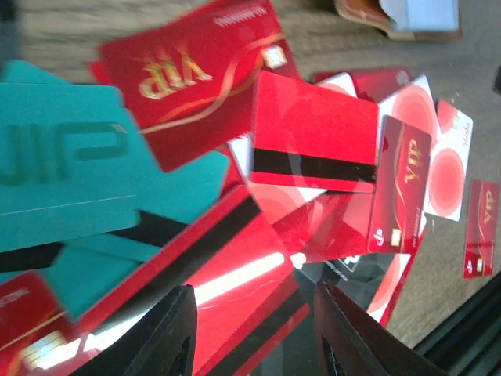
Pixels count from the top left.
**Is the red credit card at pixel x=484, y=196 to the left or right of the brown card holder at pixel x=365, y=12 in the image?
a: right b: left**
a

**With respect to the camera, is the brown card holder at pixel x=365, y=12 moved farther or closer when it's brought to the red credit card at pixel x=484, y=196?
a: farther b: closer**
a

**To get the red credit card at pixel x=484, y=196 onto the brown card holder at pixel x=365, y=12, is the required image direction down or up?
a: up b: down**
a

